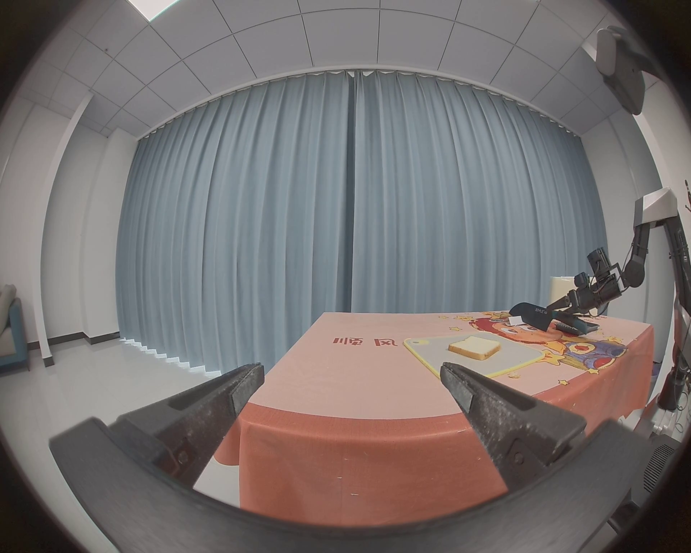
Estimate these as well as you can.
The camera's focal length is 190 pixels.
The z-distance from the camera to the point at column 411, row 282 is 47.0in.
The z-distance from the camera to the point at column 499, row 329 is 17.2in.
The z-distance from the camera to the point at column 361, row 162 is 46.8in.
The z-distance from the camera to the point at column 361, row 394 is 8.4in.
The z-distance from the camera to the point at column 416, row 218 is 46.3in.
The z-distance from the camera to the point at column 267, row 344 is 50.7in.
